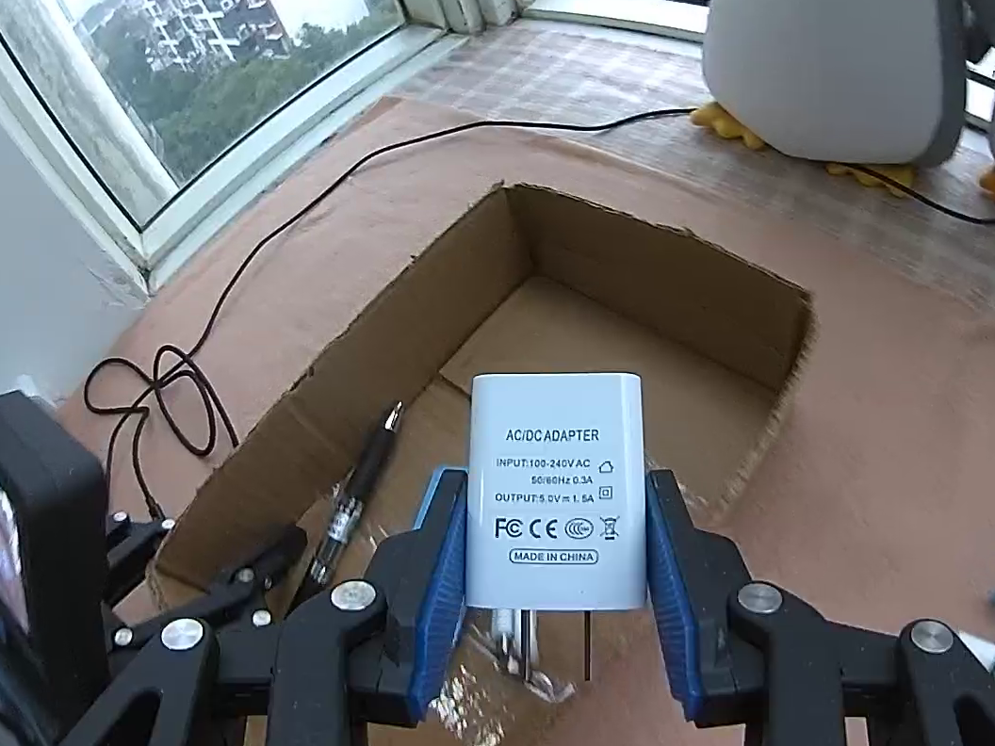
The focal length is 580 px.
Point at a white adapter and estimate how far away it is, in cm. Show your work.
Pixel: (554, 445)
Edge pixels: (468, 492), (644, 492)
Size in the image = 644 - 468 = 176 px
True size ≈ 3.2 cm
Distance = focal length · true size / size in the image = 580 · 3.2 / 176 = 10.5 cm
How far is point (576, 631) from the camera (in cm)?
20.7
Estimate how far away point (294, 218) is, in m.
0.423
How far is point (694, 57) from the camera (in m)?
0.442
